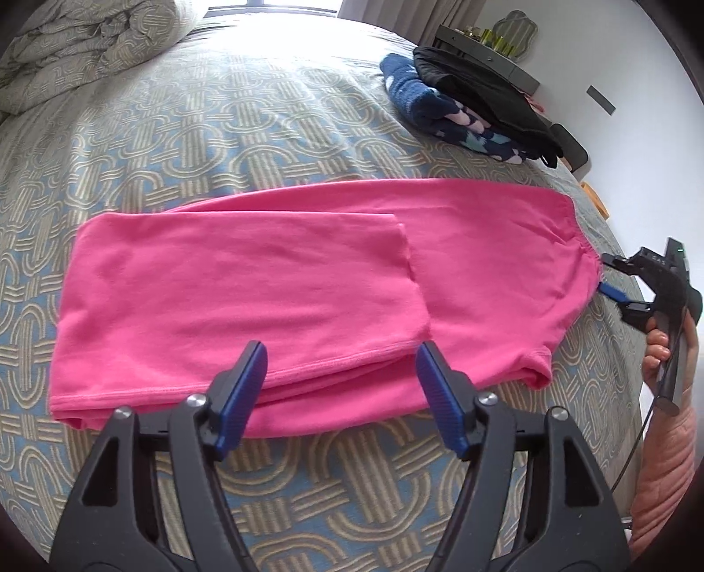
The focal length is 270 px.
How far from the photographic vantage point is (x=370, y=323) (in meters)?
0.153

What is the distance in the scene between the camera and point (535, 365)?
14.9 cm

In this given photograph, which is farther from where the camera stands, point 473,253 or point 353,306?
point 473,253

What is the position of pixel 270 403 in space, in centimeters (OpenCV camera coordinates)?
(-3.5, 6.2, 12.1)

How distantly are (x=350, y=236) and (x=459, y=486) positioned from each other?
0.185m

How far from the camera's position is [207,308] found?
138mm

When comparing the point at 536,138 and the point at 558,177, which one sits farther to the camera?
the point at 558,177

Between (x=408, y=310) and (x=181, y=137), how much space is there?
26.6 cm

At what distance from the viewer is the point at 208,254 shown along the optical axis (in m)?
0.153

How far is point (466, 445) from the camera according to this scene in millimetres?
61

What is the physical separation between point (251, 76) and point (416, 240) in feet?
1.142

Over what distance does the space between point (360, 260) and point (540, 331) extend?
0.166 meters

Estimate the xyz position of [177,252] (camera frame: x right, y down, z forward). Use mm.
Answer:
(-103, -17, 148)

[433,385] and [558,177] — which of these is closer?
[433,385]

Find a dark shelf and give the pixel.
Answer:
(484, 49)

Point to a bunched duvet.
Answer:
(79, 49)

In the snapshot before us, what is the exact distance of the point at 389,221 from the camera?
190 mm

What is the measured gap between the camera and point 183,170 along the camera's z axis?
0.635ft

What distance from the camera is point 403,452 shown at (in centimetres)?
13.4
